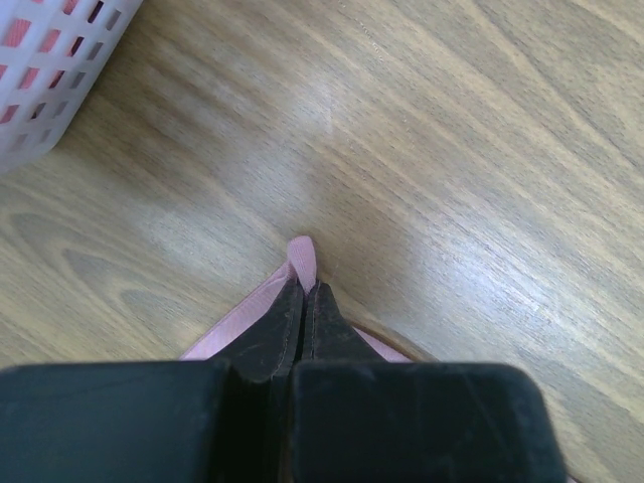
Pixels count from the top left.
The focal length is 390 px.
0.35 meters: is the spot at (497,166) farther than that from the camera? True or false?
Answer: False.
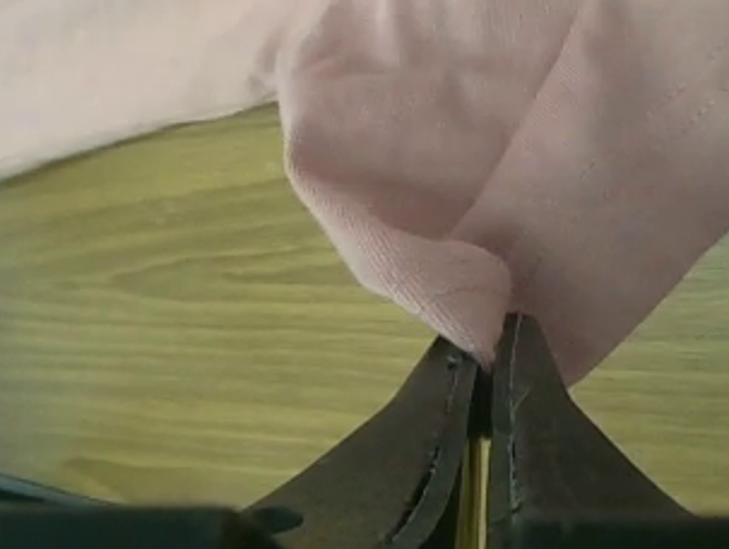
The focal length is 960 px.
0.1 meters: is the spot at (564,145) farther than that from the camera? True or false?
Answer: True.
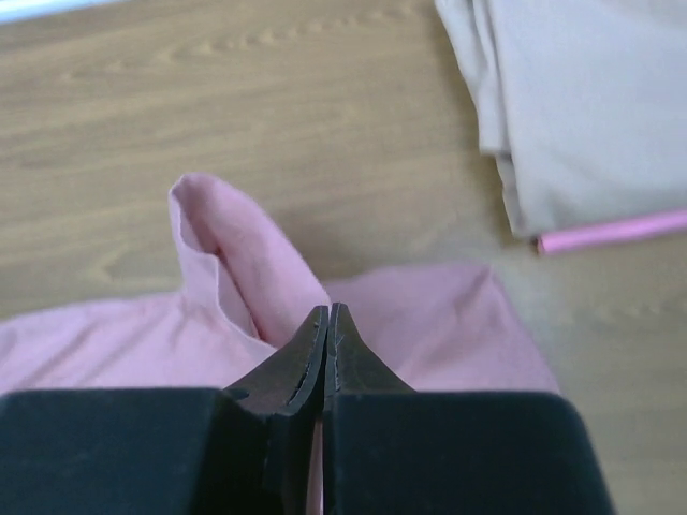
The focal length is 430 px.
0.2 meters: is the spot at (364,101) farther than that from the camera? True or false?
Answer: True.
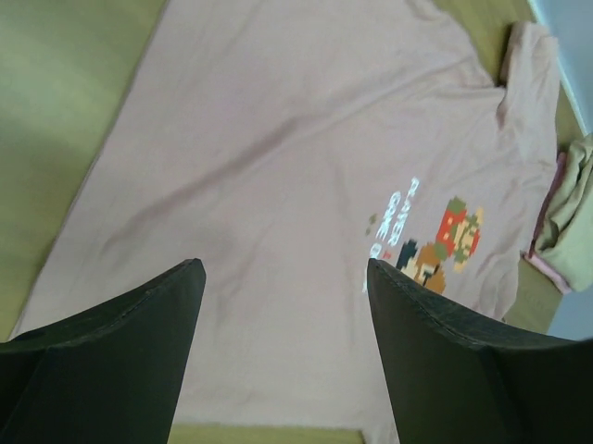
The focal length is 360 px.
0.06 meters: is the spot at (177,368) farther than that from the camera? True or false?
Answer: True.
